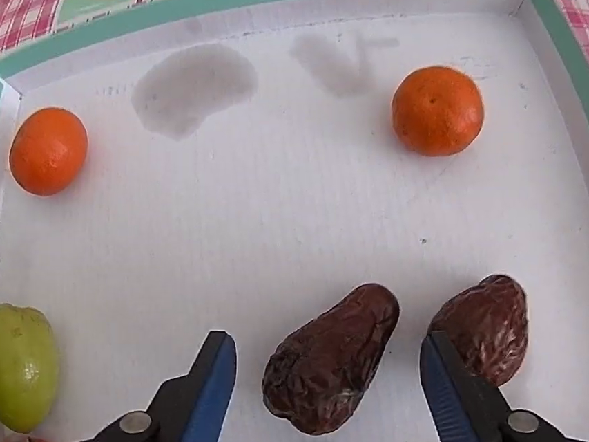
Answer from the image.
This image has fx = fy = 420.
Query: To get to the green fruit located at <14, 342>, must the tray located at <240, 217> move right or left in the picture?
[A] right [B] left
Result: [B] left
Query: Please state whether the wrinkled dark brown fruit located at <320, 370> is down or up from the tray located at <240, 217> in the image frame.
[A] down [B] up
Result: [A] down
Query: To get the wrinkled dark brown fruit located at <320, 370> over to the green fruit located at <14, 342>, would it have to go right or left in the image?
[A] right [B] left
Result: [B] left
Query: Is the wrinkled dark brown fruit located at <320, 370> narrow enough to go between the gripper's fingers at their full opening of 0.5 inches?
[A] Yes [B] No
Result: [B] No
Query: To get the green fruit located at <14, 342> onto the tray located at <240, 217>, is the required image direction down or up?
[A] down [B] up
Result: [B] up
